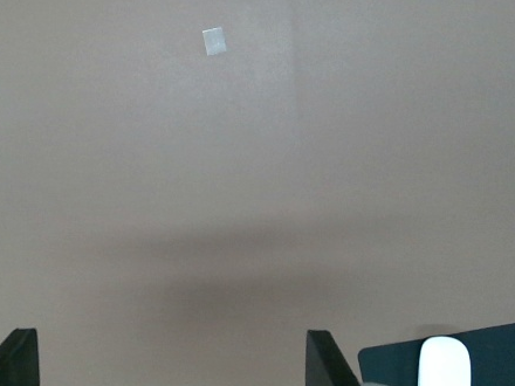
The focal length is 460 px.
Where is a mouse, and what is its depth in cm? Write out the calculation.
Position in the image: (443, 379)
Edges: (418, 380), (471, 380)
Span in pixels = 471 - 418 = 53 px
Actual span ≈ 6.0 cm
Distance = focal length × actual span / span in pixels = 460 × 6.0 / 53 = 52.1 cm
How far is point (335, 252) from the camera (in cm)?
55.4
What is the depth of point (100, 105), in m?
0.566
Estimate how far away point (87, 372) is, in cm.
59.7
